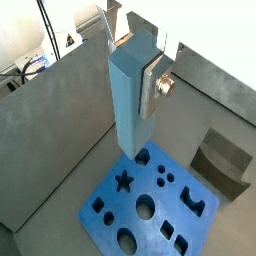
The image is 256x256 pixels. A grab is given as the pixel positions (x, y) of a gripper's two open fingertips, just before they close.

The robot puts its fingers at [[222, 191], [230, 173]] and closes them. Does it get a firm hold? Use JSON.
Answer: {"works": true}

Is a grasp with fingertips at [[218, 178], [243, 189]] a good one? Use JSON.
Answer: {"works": false, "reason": "slips"}

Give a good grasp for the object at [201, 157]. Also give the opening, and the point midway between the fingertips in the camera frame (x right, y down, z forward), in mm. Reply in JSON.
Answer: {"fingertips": [[189, 161], [221, 162]], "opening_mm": 81, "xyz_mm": [205, 64, 399]}

